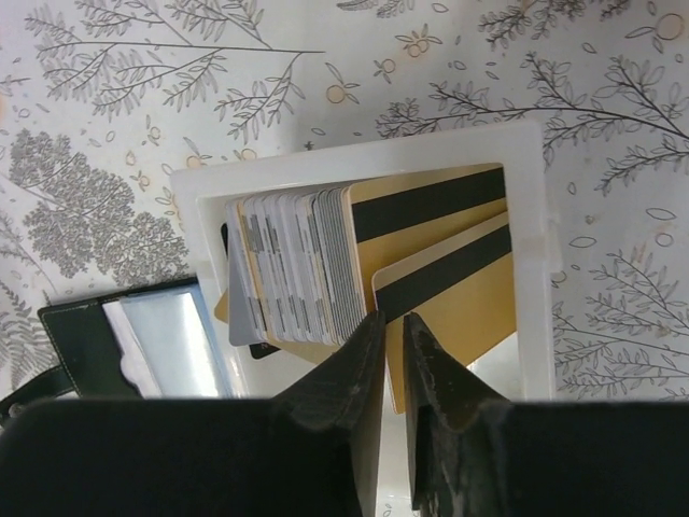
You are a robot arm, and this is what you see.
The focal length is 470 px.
- Is 88 millimetres more than the distance from the fingertips to the white tray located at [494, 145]?
- yes
- How far should the end effector advance along its axis to be level with the patterned cloth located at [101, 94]?
- approx. 143 millimetres
- Distance the end effector must still advance to draw even with the closing strap?
- approx. 58 millimetres
- how far sideways is the patterned cloth from the tool tip
- left 155 millimetres
- How far should you strafe to line up with the closing strap?
- left 238 millimetres
